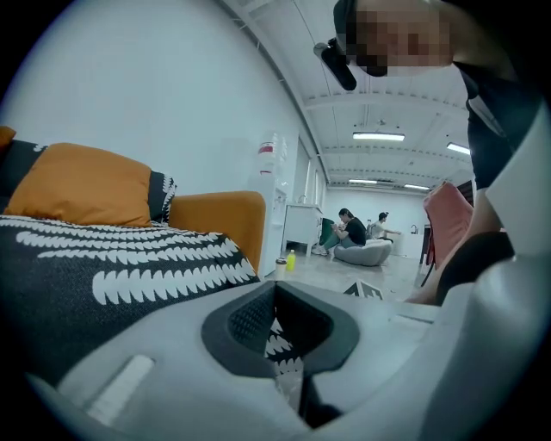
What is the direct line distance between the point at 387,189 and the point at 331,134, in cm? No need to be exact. The direct distance between the point at 387,189 and the point at 331,134 works out to 378 centimetres.
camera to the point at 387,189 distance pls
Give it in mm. The z-distance from the camera to the point at 387,189 is 4527 millimetres.
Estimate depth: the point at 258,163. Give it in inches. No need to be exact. The point at 258,163 has a depth from the camera of 45 inches.
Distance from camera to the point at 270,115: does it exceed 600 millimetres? Yes
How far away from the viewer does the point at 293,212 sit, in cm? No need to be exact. Measured from the camera, the point at 293,212 is 208 centimetres away.
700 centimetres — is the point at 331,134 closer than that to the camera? Yes
